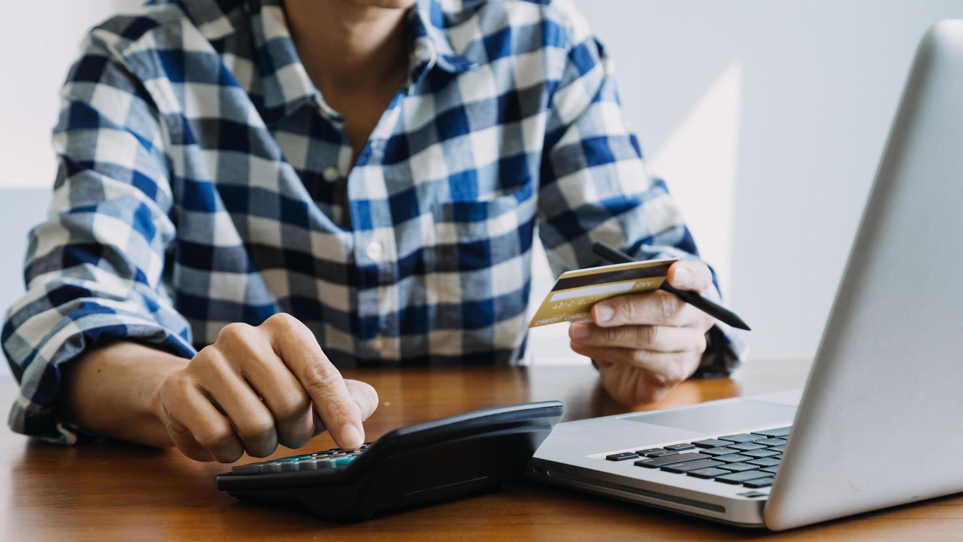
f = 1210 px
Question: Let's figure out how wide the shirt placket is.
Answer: Roughly 3.5 cm.

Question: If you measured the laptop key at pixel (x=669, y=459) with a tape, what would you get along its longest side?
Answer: Roughly 3.5 cm.

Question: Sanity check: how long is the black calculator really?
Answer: Roughly 15.8 cm.

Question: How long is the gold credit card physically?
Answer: Roughly 10.2 cm.

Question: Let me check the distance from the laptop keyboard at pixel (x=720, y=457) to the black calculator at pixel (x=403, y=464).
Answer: Roughly 15.1 cm.

